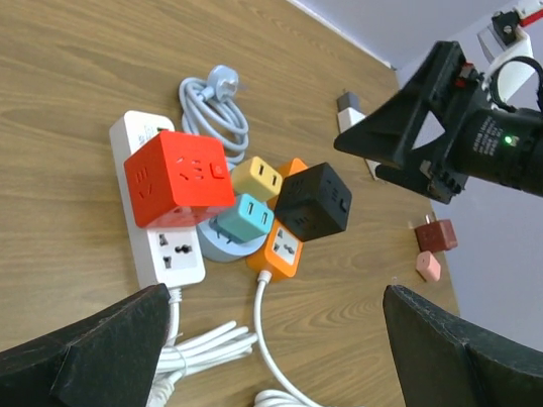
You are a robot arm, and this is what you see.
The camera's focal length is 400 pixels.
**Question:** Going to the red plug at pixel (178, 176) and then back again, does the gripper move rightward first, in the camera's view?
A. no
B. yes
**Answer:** A

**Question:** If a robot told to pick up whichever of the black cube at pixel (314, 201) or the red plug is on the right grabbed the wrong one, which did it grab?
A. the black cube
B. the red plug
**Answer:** B

